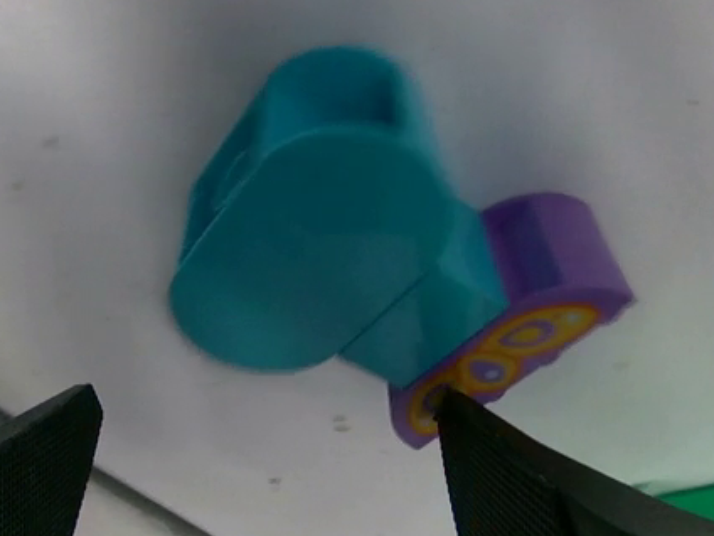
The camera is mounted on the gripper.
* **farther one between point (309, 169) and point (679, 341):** point (679, 341)
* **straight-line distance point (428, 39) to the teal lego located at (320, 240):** 4.5 centimeters
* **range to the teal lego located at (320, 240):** 11.9 centimeters
